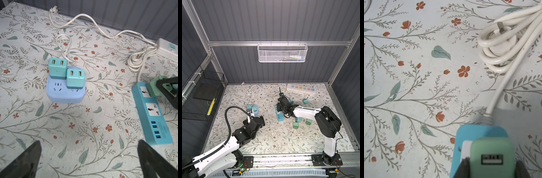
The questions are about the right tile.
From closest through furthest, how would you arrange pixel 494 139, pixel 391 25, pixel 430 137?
pixel 494 139 < pixel 430 137 < pixel 391 25

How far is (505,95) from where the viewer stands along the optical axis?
17.3cm

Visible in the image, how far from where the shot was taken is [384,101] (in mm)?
225

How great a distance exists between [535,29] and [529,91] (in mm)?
70

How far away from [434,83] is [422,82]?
1.7 centimetres

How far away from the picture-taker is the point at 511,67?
0.171 metres

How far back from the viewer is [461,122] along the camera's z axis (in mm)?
181

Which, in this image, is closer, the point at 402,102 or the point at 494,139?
the point at 494,139

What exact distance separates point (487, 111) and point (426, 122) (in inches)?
2.91

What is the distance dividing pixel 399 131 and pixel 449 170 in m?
0.074

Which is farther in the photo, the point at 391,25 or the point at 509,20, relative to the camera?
the point at 391,25

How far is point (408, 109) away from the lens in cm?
21.0

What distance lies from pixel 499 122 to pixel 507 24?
0.386 feet

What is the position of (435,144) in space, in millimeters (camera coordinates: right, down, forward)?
(-17, 58, 184)

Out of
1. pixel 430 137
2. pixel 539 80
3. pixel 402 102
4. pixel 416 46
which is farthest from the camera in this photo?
pixel 416 46

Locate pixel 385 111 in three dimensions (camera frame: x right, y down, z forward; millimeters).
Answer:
(-79, 25, 219)

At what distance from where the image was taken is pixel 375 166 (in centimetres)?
19.9

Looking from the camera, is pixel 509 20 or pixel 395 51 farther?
pixel 395 51

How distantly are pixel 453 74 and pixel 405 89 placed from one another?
0.212 feet

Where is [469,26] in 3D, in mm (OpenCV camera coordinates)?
(25, -87, 223)

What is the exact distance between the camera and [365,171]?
0.660 feet

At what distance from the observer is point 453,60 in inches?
8.36

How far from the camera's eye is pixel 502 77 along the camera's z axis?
18.1 centimetres
